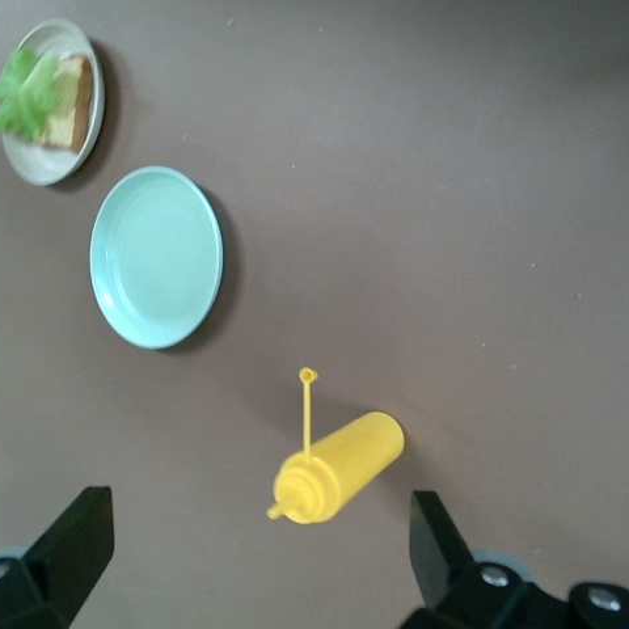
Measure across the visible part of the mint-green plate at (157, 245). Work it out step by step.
Physical size ≈ 19.7 cm
Edge pixels: (156, 167), (156, 347)
Size in pixels = 347 - 167 = 180 px
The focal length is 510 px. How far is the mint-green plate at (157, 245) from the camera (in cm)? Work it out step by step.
Distance = focal length × physical size / size in pixels = 510 × 19.7 / 180 = 55.8 cm
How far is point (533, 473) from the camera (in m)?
0.393
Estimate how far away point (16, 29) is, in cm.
70.3
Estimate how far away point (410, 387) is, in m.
0.443
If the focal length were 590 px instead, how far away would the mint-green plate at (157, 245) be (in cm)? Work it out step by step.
Distance = focal length × physical size / size in pixels = 590 × 19.7 / 180 = 64.6 cm
